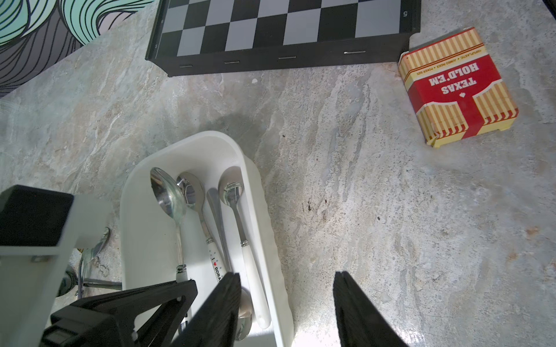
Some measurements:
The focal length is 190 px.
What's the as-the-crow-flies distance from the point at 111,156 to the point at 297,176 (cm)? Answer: 32.3 centimeters
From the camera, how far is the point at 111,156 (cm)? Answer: 32.9 centimeters
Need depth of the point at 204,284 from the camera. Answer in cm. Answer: 24.3 centimeters
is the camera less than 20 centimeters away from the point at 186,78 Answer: No
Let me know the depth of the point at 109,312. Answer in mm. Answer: 131 millimeters
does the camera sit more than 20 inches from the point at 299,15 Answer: No
